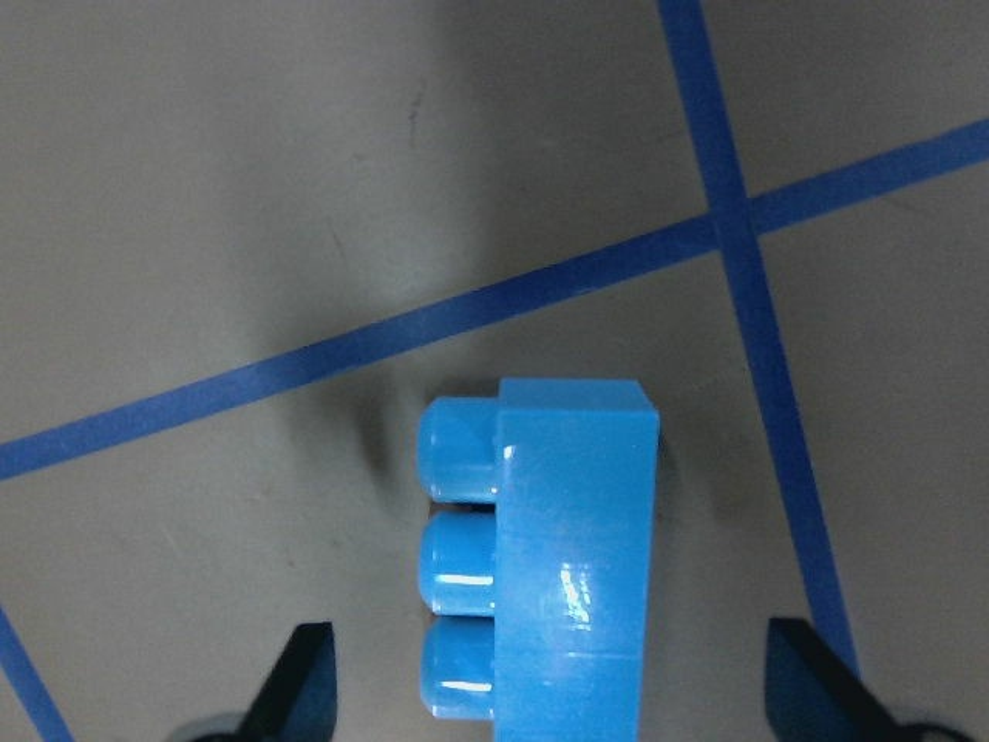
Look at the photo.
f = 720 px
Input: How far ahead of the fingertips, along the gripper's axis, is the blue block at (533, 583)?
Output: 19 millimeters
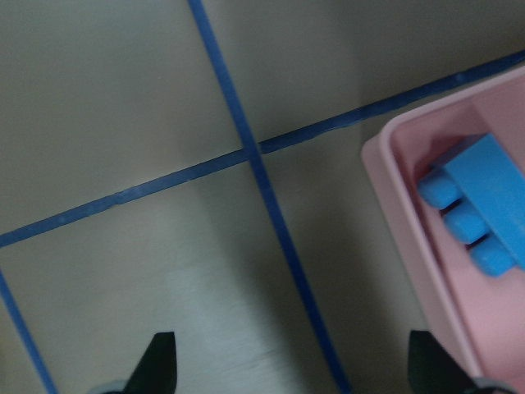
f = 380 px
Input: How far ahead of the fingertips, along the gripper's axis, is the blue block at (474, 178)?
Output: 105 millimeters
